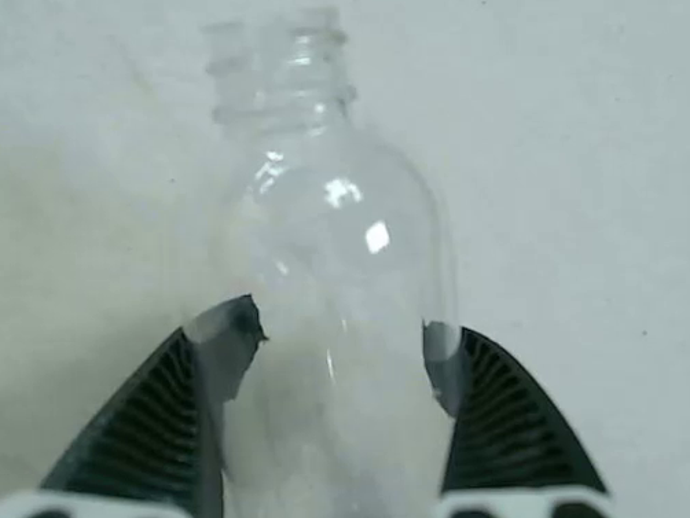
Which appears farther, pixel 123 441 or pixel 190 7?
pixel 190 7

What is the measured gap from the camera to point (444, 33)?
171 millimetres

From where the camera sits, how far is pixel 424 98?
0.166 m

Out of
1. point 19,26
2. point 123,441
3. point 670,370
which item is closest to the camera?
point 123,441

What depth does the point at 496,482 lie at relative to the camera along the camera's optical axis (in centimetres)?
8.8

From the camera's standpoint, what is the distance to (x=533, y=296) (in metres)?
0.168

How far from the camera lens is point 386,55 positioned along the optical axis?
0.163 m

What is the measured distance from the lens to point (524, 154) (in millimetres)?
174

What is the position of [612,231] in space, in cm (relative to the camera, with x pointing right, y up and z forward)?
(7.9, 0.8, 18.2)

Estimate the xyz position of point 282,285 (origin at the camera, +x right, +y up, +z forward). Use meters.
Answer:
(-0.014, -0.006, 0.141)

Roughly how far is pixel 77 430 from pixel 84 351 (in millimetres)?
16

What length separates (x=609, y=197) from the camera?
0.183 metres

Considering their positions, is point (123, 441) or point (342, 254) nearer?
point (123, 441)

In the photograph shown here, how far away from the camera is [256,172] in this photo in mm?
144

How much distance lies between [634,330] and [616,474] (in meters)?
0.040

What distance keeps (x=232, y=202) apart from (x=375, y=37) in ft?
0.201

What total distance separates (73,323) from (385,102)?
0.299 ft
